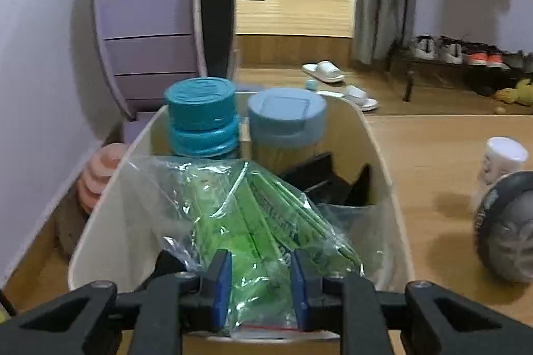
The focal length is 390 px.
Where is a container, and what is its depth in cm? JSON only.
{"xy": [287, 119], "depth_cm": 22.3}
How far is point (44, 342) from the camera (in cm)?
6.3
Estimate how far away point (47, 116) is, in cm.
88.4
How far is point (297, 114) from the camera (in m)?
0.23
